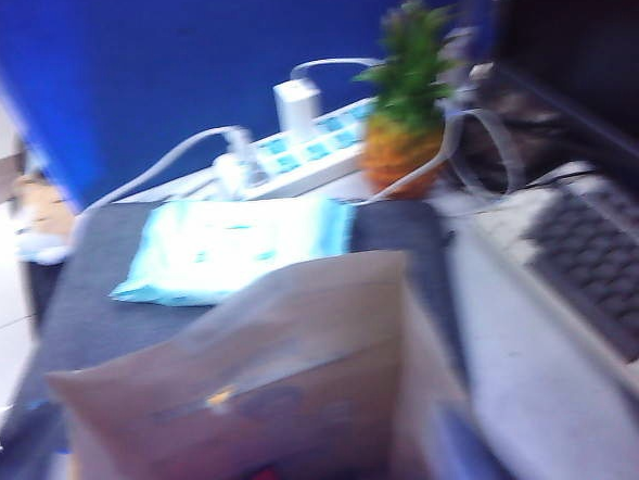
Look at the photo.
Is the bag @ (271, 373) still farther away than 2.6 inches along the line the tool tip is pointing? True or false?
True.
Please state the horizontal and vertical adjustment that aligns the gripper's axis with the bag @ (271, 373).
0.2 inches left; 4.1 inches down.
